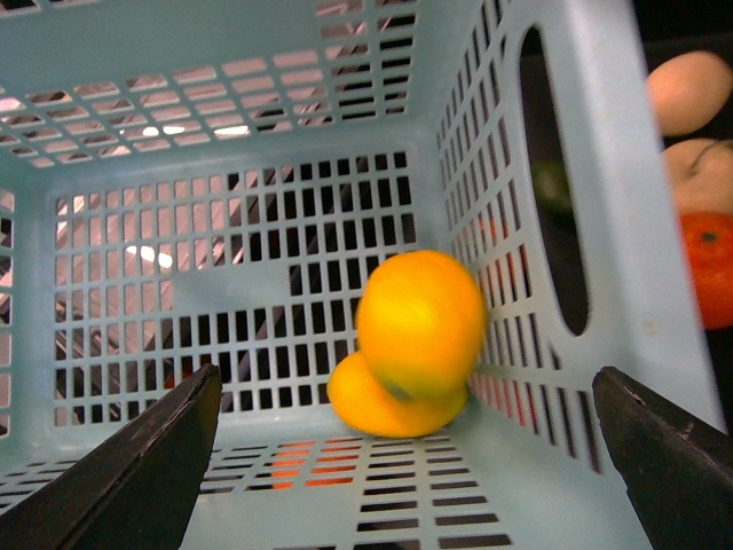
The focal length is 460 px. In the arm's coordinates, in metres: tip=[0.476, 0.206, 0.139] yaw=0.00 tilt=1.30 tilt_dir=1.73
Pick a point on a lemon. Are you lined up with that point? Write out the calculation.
Lemon: pixel (364, 406)
Spot straight below the gripper: (528, 517)
Error right in the picture ≈ -0.086 m
Error up in the picture ≈ 0.078 m
Picture right, in the arm's axes = (cos(yaw), sin(yaw)) = (cos(0.00), sin(0.00)) = (1.000, 0.000)
Picture up, in the arm's axes = (-sin(yaw), cos(yaw)) = (0.000, 1.000)
Move = error right × picture right + error up × picture up = -0.086 × (1.000, 0.000) + 0.078 × (0.000, 1.000) = (-0.086, 0.078) m
Goal = tip + move = (0.476, 0.206) + (-0.086, 0.078) = (0.390, 0.284) m
Length of the move = √((-0.086)² + 0.078²) = 0.116 m
Lined up (within 0.02 m)? 0.116 ≥ 0.02, so no
